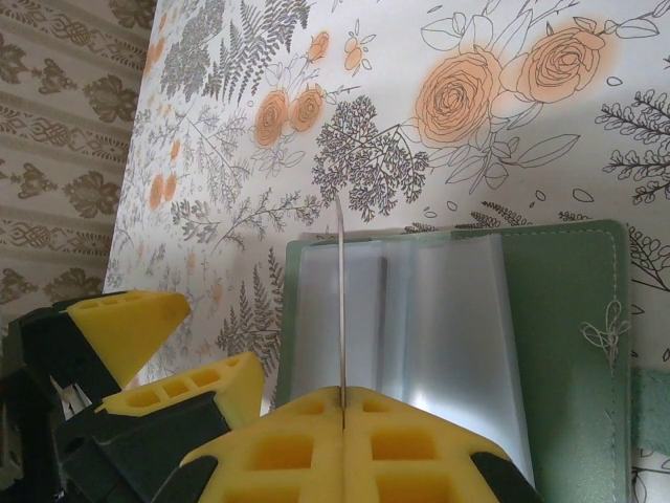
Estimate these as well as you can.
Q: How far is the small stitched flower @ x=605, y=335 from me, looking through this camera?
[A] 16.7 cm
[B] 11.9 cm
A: B
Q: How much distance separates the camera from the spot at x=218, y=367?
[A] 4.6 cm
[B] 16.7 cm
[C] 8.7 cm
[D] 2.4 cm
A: B
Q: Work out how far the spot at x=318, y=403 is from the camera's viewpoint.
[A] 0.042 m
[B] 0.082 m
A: B
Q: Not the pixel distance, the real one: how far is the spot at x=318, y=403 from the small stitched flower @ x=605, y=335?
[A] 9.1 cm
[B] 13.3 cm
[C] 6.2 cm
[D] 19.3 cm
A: A
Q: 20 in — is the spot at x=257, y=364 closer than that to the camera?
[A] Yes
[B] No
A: A
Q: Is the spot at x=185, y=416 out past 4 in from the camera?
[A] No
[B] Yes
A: B
